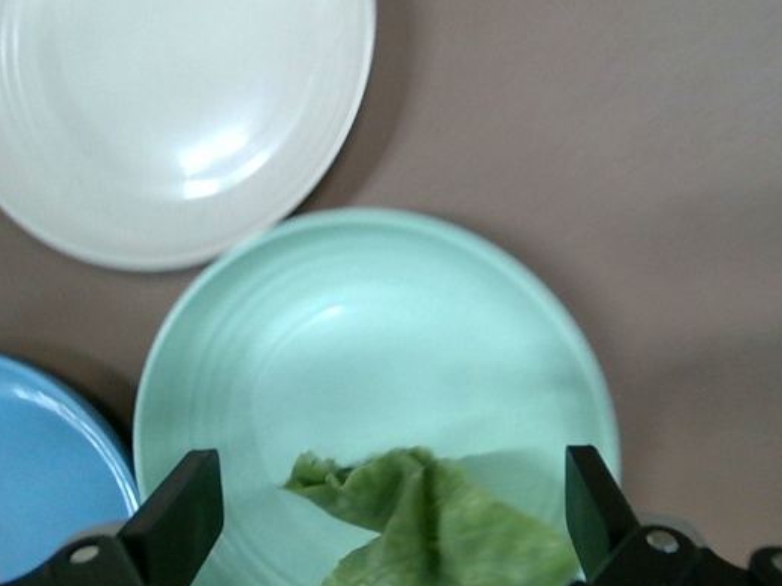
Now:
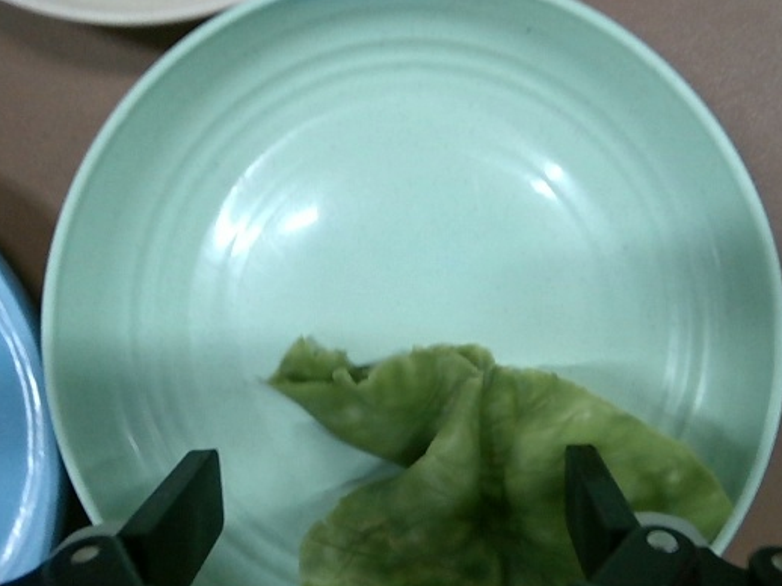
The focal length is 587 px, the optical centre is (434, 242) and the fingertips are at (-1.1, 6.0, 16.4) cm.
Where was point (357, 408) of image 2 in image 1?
[344, 499]
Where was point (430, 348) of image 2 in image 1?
[388, 453]
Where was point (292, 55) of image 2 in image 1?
[274, 268]
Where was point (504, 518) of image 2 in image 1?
[444, 566]
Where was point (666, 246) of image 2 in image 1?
[537, 370]
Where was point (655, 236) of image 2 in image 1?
[530, 364]
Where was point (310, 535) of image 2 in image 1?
out of view
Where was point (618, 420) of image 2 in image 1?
[495, 506]
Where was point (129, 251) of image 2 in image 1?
[184, 403]
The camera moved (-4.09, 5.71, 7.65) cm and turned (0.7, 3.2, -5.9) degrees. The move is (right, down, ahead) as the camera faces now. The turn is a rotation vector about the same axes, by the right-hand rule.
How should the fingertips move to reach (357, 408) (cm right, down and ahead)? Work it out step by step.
In image 1: (344, 499)
Lens distortion: small
With the camera's turn undone = (344, 499) rotated by (-0.7, -3.2, 5.9) degrees = (283, 498)
Disparity in y = 498 − 408 = 90 px
Pixels from centre = 498 − 242 = 256 px
Depth = (focal length × move down − pixels from centre × move ahead) / disparity = (587 × 5.71 − 256 × 7.65) / 90 = (3351.77 − 1958.4) / 90 = 1393.37 / 90 = 15.5 cm
Right of the camera = (x − centre x) × depth / focal length = (357 − 434) × 15.5 / 587 = -2.0 cm
Down from the camera = (y − centre y) × depth / focal length = (408 − 242) × 15.5 / 587 = 4.4 cm
From the fingertips = (right, down, depth) − fingertips = (-2.0, 4.4, 15.5) − (-1.1, 6.0, 16.4) = (-0.9, -1.6, -0.9) cm
Between the fingers? maybe
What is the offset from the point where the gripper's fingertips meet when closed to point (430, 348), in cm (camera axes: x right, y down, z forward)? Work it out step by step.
In image 1: (388, 453)
Lens distortion: small
With the camera's turn undone = (388, 453) rotated by (-0.7, -3.2, 5.9) degrees = (332, 455)
Disparity in y = 455 − 348 = 107 px
Pixels from centre = 455 − 242 = 213 px
Depth = (focal length × move down − pixels from centre × move ahead) / disparity = (587 × 5.71 − 213 × 7.65) / 107 = (3351.77 − 1629.45) / 107 = 1722.32 / 107 = 16.1 cm
Right of the camera = (x − centre x) × depth / focal length = (430 − 434) × 16.1 / 587 = -0.1 cm
Down from the camera = (y − centre y) × depth / focal length = (348 − 242) × 16.1 / 587 = 2.9 cm
From the fingertips = (right, down, depth) − fingertips = (-0.1, 2.9, 16.1) − (-1.1, 6.0, 16.4) = (1.0, -3.1, -0.3) cm
Between the fingers? no
